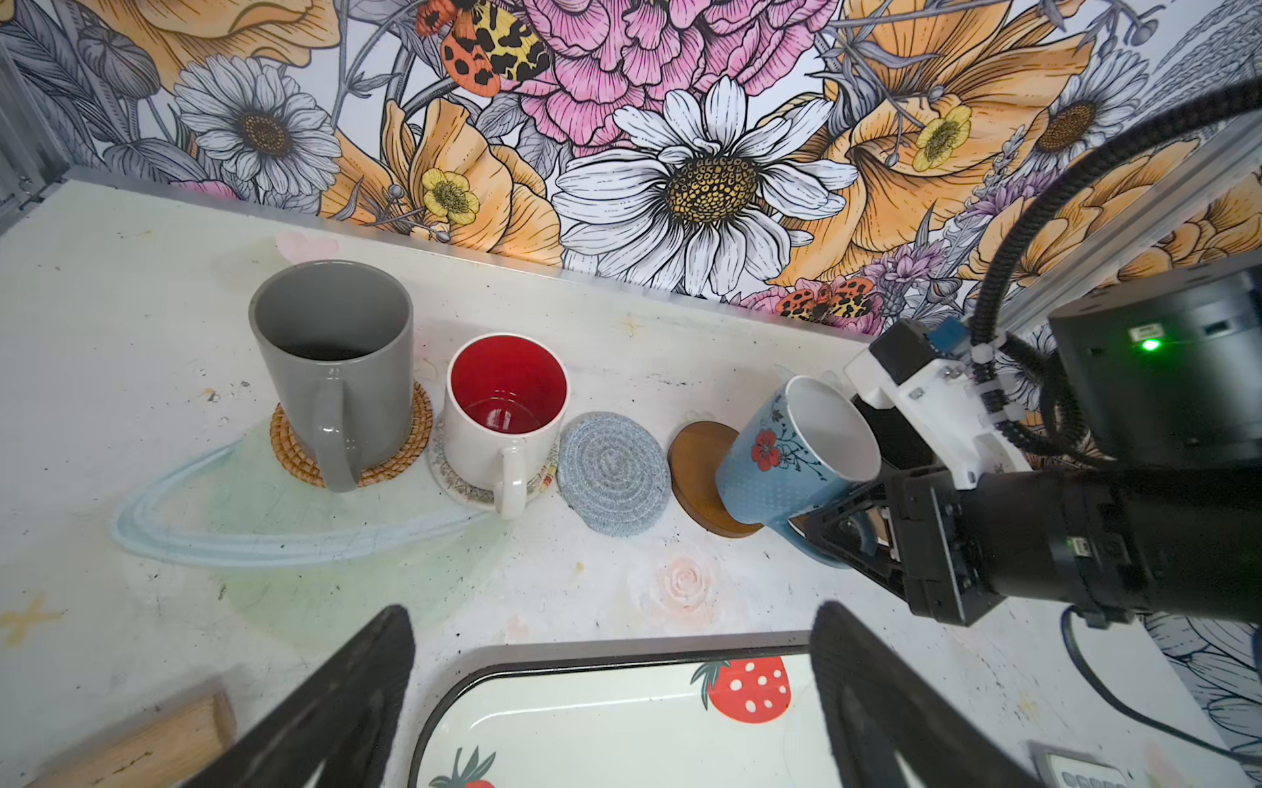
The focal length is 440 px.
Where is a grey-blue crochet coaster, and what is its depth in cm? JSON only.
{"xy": [612, 473], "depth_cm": 38.3}
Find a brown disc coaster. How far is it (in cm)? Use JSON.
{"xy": [693, 470], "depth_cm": 40.8}
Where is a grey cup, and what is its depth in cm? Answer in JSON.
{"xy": [335, 369], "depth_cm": 23.4}
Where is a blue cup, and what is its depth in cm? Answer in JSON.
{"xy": [785, 465], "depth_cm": 29.6}
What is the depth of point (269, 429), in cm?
32.0
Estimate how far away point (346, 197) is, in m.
0.474
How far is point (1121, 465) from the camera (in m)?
0.183
